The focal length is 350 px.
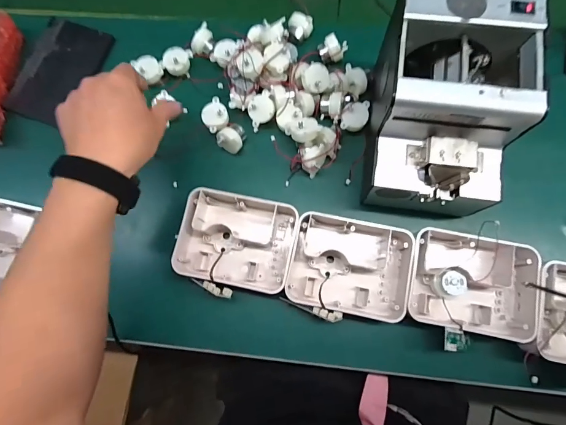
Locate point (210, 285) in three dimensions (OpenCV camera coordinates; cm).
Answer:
(-7.9, 7.9, 37.5)

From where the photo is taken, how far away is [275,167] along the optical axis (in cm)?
44.6

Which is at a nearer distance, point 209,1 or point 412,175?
point 412,175

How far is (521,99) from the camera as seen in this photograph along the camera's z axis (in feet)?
0.944

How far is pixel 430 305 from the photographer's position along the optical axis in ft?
1.277

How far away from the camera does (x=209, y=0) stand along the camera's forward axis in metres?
0.670

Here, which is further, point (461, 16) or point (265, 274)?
point (265, 274)

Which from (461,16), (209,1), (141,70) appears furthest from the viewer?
(209,1)

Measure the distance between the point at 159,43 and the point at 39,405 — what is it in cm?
44.6

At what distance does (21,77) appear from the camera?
1.544 ft

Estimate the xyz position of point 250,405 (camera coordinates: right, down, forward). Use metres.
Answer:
(-0.040, 0.233, 0.422)

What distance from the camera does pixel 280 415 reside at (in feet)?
1.391

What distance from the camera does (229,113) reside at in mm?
443

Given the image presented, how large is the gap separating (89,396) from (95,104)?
0.824 feet

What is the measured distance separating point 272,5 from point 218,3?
0.106 metres

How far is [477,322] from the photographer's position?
37.9cm

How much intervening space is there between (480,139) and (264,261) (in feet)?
0.874

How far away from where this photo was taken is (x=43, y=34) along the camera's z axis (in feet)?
1.605

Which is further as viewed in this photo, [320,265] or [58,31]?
[58,31]

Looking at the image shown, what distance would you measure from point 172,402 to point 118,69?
843 millimetres

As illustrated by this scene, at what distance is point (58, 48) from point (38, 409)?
1.516 ft

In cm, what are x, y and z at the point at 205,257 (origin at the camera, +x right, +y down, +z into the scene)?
(-9.1, 5.4, 41.3)

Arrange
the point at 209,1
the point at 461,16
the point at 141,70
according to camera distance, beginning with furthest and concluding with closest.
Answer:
1. the point at 209,1
2. the point at 141,70
3. the point at 461,16
